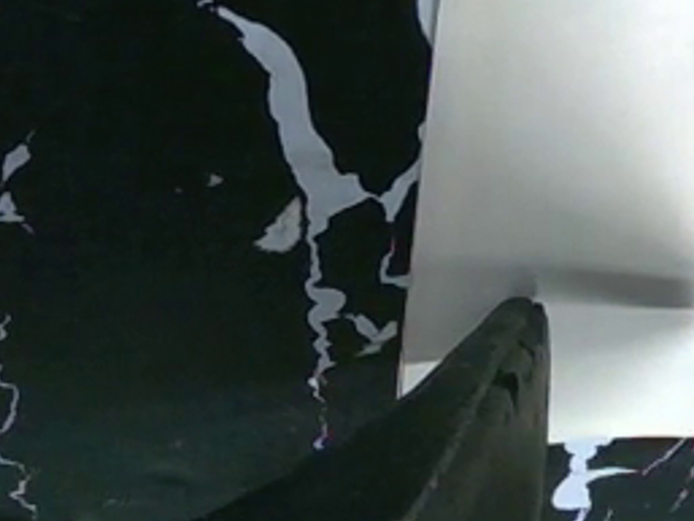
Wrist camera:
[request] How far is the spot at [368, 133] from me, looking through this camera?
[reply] It's 12.3 cm away.
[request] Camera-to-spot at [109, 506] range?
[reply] The camera is 16.2 cm from the spot at [109, 506].
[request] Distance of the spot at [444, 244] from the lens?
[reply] It's 13.7 cm away.
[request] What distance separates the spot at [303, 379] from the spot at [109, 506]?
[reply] It's about 3.1 cm.
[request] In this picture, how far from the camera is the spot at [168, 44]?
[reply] 11.1 cm, roughly.
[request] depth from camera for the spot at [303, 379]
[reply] Close to 15.0 cm.
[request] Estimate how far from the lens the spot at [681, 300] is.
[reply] About 15.3 cm.
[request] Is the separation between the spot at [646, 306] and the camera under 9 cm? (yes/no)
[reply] no
